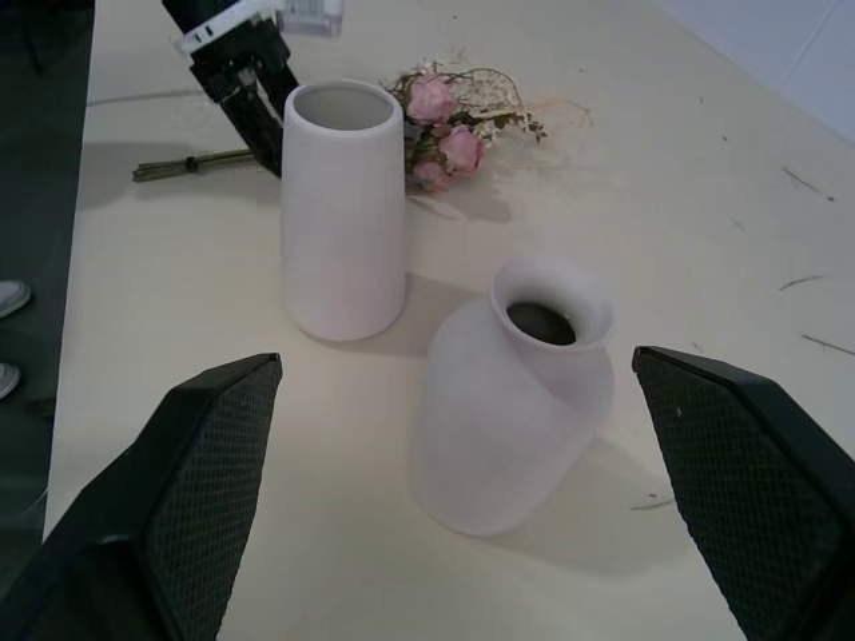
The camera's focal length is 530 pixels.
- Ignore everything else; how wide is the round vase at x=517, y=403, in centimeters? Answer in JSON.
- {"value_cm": 6.9}
